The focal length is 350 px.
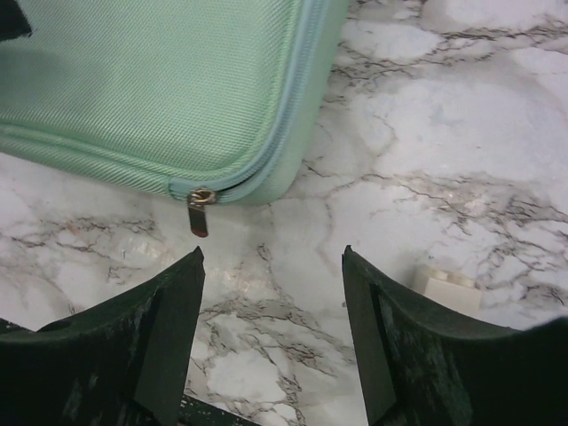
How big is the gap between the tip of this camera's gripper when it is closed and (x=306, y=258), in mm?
102

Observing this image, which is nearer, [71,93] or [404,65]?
[71,93]

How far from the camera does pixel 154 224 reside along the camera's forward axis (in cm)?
26.4

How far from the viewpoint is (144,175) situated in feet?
0.574

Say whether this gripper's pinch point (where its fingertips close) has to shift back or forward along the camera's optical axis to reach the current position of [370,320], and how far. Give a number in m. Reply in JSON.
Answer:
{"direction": "back", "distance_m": 0.046}

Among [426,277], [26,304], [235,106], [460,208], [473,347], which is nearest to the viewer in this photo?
[473,347]

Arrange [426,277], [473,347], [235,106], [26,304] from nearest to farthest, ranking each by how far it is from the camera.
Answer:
1. [473,347]
2. [235,106]
3. [426,277]
4. [26,304]

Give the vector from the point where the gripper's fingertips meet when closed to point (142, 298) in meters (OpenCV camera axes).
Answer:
(-0.034, 0.003, -0.053)

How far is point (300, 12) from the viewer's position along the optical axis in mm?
156

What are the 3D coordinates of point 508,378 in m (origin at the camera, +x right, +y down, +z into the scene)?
(0.029, 0.021, 0.045)

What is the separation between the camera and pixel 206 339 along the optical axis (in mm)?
259

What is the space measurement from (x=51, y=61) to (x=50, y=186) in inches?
5.14

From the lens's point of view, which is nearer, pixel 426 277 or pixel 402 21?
pixel 426 277

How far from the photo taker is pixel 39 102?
18.2cm

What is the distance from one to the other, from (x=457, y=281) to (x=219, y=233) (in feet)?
0.531

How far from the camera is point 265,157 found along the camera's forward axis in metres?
0.164

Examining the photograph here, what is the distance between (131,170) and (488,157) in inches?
8.69

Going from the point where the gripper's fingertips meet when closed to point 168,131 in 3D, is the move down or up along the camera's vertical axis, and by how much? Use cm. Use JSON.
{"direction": "up", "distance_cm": 5.9}

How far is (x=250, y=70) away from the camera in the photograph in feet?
0.519

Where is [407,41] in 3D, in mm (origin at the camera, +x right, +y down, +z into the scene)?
(83, -119, 236)

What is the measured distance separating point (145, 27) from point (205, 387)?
0.239m

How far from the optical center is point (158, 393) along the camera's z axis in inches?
3.87

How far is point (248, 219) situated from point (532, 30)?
0.746 ft

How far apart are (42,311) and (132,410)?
0.255 metres

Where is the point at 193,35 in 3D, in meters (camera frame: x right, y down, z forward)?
(-0.043, -0.082, 0.159)

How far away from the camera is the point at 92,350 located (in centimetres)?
6.6
